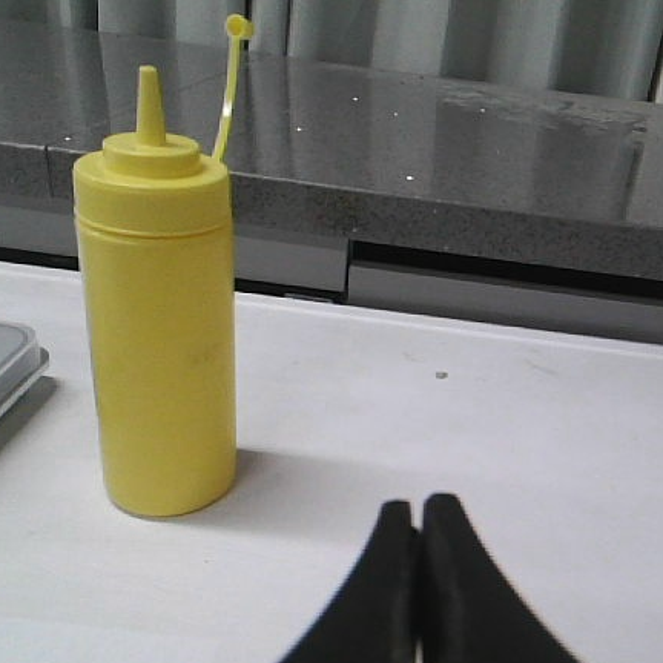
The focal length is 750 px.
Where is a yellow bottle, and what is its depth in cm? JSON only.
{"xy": [152, 198], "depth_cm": 29.1}
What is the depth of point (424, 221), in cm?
55.0
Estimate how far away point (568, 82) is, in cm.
111.1
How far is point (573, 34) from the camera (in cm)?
108.0
